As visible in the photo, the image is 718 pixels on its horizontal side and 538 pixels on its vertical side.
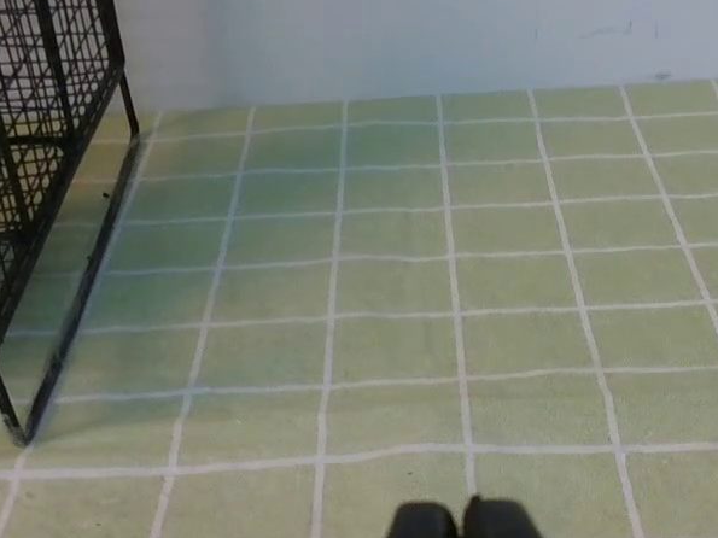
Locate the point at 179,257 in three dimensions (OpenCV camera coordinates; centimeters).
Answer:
(-7.5, -0.5, 46.6)

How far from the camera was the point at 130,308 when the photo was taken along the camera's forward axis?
1.438 feet

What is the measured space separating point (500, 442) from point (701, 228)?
158 mm

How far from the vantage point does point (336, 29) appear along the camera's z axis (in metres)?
0.561

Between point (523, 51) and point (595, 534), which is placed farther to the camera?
point (523, 51)

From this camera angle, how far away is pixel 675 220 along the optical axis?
18.13 inches

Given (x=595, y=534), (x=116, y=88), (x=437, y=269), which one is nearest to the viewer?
(x=595, y=534)

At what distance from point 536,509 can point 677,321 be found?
11.2 cm

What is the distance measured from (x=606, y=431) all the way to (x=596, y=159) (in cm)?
19.0

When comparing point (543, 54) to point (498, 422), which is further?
point (543, 54)

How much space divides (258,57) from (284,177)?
0.085 m

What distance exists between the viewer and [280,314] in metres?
0.425

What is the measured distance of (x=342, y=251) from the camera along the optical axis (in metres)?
0.461

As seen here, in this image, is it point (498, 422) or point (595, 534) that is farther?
point (498, 422)

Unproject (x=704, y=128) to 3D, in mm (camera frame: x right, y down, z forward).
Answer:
(168, -68, 526)

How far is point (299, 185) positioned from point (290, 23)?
0.098 meters

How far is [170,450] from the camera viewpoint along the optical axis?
36.4 centimetres

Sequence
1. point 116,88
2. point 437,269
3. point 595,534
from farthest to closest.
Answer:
1. point 116,88
2. point 437,269
3. point 595,534

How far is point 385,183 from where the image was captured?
1.664 feet

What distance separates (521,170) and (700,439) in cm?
19.2

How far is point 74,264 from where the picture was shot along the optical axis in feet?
1.531

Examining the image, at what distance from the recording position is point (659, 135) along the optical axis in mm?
522

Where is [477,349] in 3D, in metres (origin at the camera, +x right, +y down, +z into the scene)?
(0.043, 0.029, 0.397)
